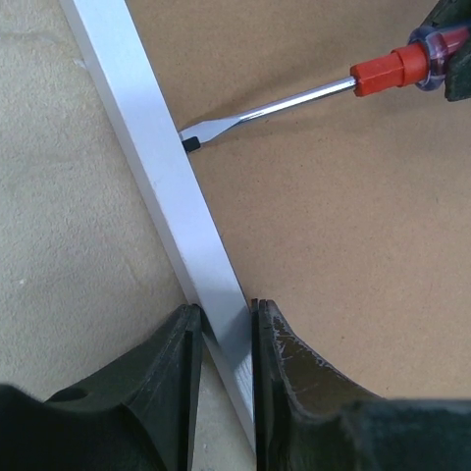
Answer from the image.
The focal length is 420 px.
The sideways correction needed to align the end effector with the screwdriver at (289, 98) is two centimetres to the right.
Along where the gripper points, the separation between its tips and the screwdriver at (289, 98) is six centimetres.
